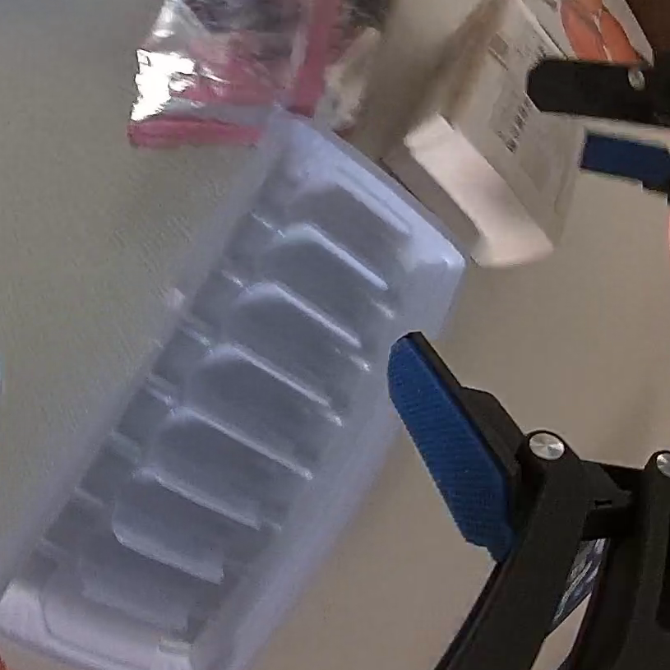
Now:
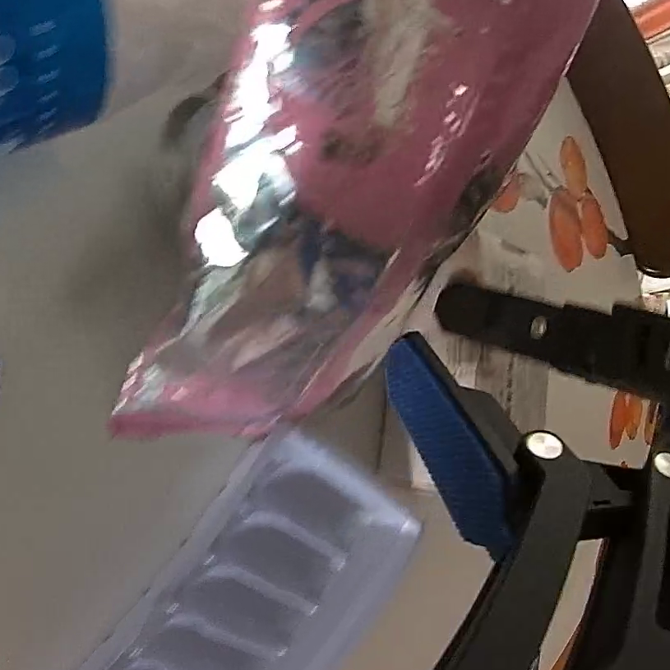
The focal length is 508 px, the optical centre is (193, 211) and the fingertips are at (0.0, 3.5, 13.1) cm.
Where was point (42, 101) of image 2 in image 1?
out of view
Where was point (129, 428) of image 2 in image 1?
[150, 138]
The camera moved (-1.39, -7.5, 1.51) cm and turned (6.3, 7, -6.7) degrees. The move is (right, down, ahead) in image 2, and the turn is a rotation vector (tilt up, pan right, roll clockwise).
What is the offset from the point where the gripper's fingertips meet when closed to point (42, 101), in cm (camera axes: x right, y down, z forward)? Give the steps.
In image 1: out of view, so can't triangulate
Depth ≈ 11.4 cm
Right of the camera ≈ -3.6 cm
Down from the camera ≈ -2.6 cm
From the fingertips = (right, down, depth) − fingertips = (-3.6, -2.6, 11.4) − (0.0, 3.5, 13.1) = (-3.6, -6.1, -1.7) cm
Would closing now pinch that exact spot? no
